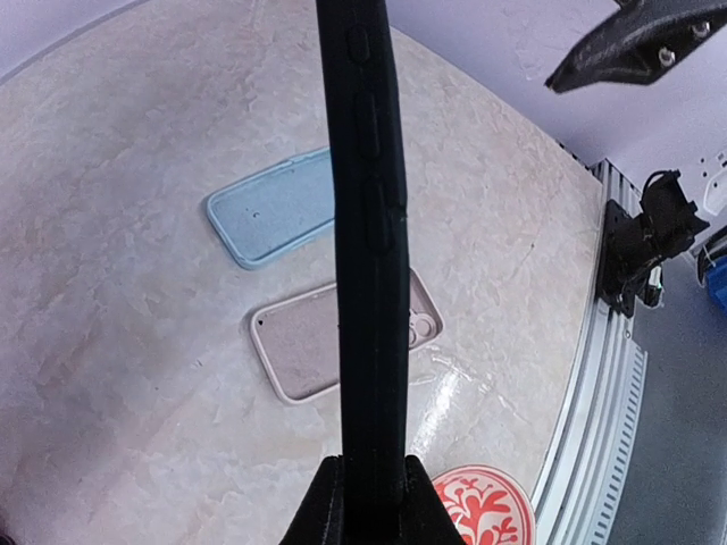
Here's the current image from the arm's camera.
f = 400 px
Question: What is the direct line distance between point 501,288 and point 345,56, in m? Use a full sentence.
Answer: The distance from point 501,288 to point 345,56 is 0.363 meters.

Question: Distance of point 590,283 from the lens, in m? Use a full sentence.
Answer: The depth of point 590,283 is 0.443 meters.

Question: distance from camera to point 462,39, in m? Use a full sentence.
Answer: Point 462,39 has a depth from the camera of 0.589 meters.

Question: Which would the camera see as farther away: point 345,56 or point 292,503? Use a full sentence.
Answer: Of the two, point 345,56 and point 292,503, the farther is point 292,503.

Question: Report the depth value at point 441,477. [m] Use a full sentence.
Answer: The depth of point 441,477 is 0.231 meters.

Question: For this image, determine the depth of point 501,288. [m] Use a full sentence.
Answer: The picture puts point 501,288 at a depth of 0.387 meters.

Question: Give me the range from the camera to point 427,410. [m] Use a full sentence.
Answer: Looking through the camera, point 427,410 is about 0.306 meters away.

